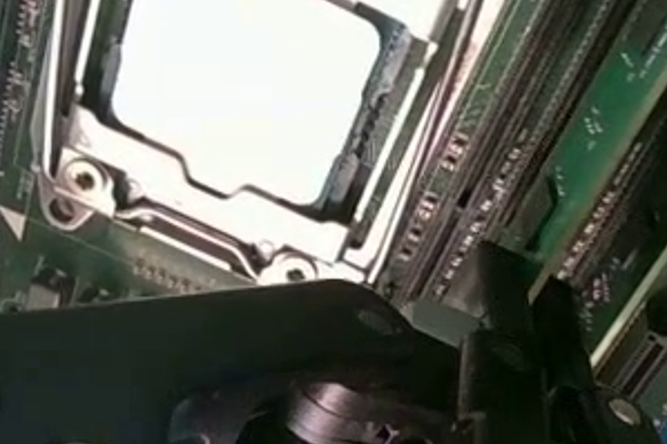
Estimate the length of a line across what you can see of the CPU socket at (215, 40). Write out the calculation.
Real span ≈ 7.7 cm
Endpoints: (58, 14), (467, 82)
Span in pixels = √((467 - 58)² + (82 - 14)²) = 415 px
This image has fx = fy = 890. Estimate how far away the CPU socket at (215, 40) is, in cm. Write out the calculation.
Depth = focal length × real span / span in pixels = 890 × 7.7 / 415 = 16.5 cm
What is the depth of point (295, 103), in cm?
16.3
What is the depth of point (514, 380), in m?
0.125
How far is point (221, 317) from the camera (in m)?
0.103
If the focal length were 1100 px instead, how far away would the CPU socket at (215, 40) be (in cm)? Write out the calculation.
Depth = focal length × real span / span in pixels = 1100 × 7.7 / 415 = 20.4 cm
